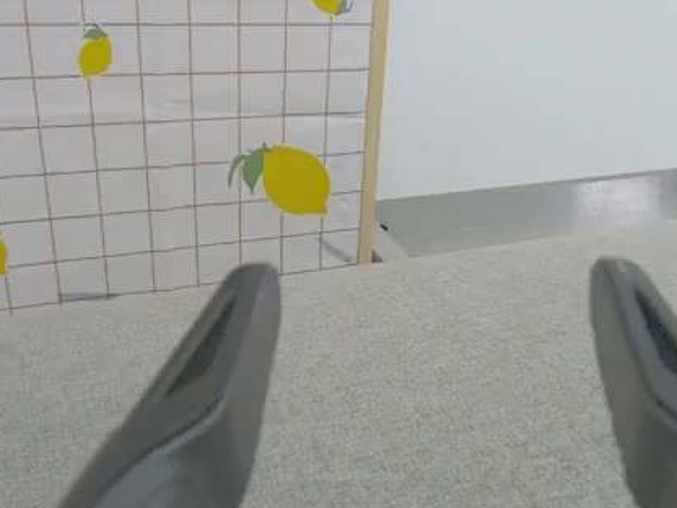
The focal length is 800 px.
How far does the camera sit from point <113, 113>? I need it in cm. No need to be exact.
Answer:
About 82 cm.
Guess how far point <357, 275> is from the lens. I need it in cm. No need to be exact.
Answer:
42 cm from the camera.
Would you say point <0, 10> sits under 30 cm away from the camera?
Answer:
no
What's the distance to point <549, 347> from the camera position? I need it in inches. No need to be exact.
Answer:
Somewhere near 14 in.
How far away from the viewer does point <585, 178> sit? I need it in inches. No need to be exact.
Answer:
Around 52 in.
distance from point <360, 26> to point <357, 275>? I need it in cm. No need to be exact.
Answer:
It's about 52 cm.
